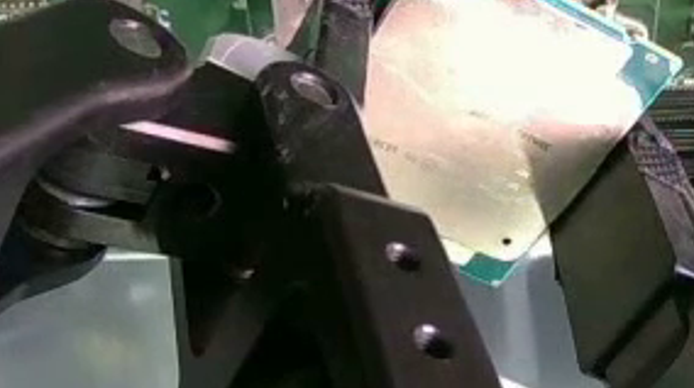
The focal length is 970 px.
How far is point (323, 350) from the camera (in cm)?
8.4
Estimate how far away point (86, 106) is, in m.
0.095
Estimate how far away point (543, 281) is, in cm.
27.7
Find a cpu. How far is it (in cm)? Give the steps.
Pixel: (507, 103)
Endpoints: (369, 53), (590, 175)
Size in pixels = sqrt((590 - 369)^2 + (175 - 53)^2) = 252 px
True size: about 4.0 cm
Distance = focal length * true size / size in pixels = 970 * 4.0 / 252 = 15.4 cm
